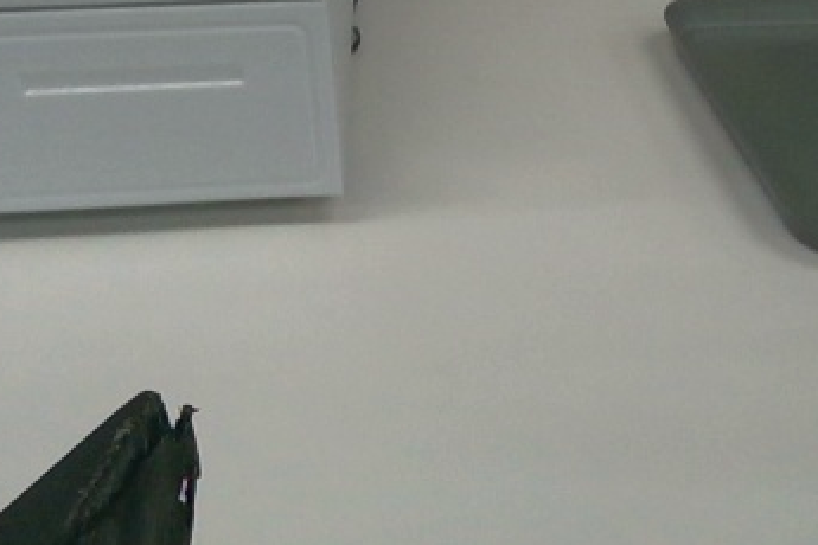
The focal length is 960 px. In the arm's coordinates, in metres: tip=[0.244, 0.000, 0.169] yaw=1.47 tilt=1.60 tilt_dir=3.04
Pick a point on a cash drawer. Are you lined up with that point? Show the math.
Cash drawer: at (20, 107)
Spot straight below the gripper: below the image
Offset right in the image: about -0.172 m
Offset up in the image: about 0.245 m
Image right, in the arm's axes = (cos(yaw), sin(yaw)) = (cos(1.47), sin(1.47)) = (0.101, 0.995)
Image up, in the arm's axes = (-sin(yaw), cos(yaw)) = (-0.995, 0.101)
Move = offset right * image right + offset up * image up = -0.172 * (0.101, 0.995) + 0.245 * (-0.995, 0.101) = (-0.261, -0.146) m
New position = tip + move = (0.244, 0.000) + (-0.261, -0.146) = (-0.017, -0.146) m
Length of the move = sqrt((-0.261)^2 + (-0.146)^2) = 0.299 m
Lined up (within 0.02 m)? 0.299 >= 0.02, so no
